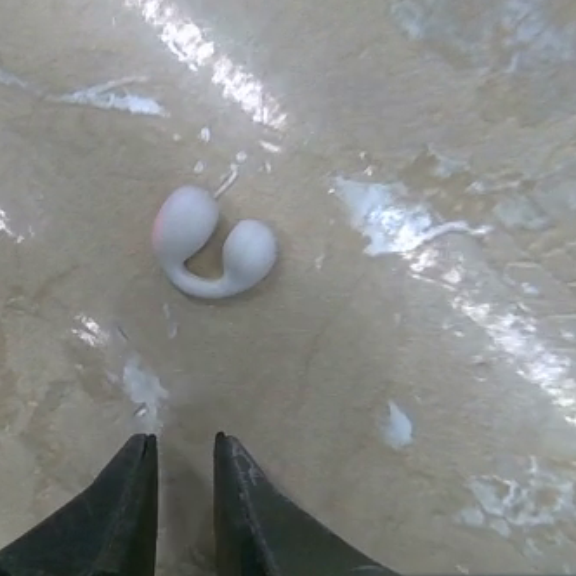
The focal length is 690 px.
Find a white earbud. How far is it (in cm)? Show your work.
Position in the image: (186, 219)
Edge pixels: (156, 219), (261, 279)
Span in the image = √((261 − 156)² + (279 − 219)²) = 121 px
True span ≈ 2.7 cm
Distance from the camera = focal length × true span ÷ span in the image = 690 × 2.7 ÷ 121 = 15.4 cm
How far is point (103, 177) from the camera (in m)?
0.17
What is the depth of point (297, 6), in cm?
15.4
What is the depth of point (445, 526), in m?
0.15
